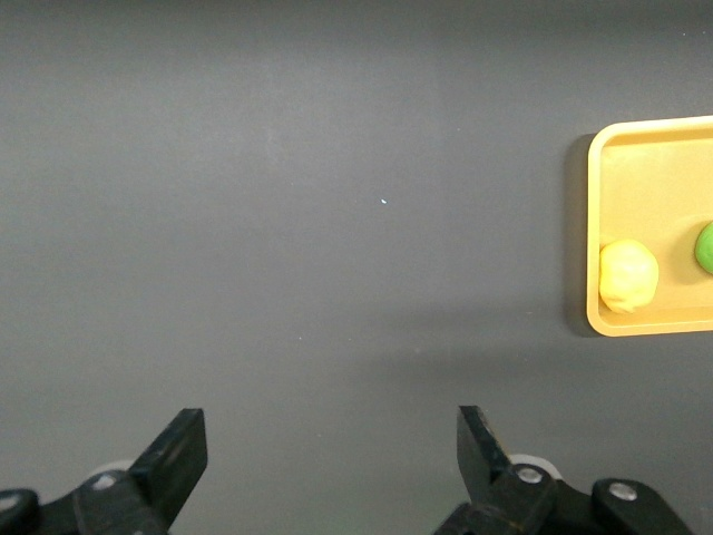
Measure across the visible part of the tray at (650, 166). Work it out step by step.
Physical span: about 26.5 cm
Opposite edges: (649, 120), (649, 333)
Span in the image = 333 - 120 = 213 px
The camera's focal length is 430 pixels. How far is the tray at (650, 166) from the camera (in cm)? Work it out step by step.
Distance = focal length * physical span / span in the image = 430 * 26.5 / 213 = 53.5 cm
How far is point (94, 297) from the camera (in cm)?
58.9
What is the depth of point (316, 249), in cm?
57.1
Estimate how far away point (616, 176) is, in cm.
54.4
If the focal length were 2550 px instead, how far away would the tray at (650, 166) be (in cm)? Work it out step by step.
Distance = focal length * physical span / span in the image = 2550 * 26.5 / 213 = 317.3 cm
